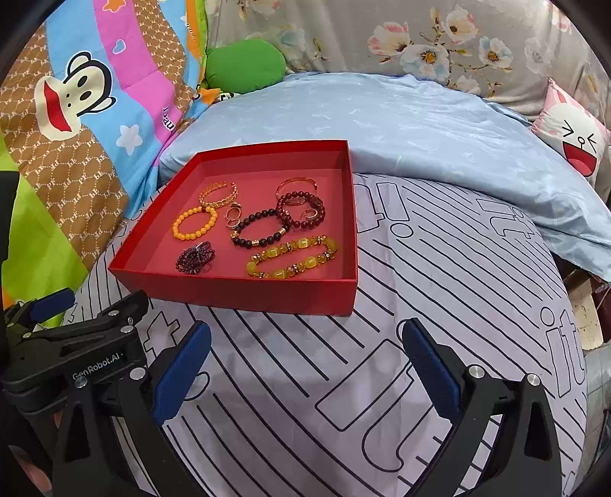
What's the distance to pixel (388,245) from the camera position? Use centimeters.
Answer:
23.0 cm or so.
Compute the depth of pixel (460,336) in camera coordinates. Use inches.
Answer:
The depth is 6.3 in.
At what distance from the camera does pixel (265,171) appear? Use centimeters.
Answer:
Estimated at 34.6 cm.
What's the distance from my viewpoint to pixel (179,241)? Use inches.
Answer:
Close to 10.3 in.
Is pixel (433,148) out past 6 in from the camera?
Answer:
Yep
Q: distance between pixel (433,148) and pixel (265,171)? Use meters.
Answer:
My estimate is 0.274 m.
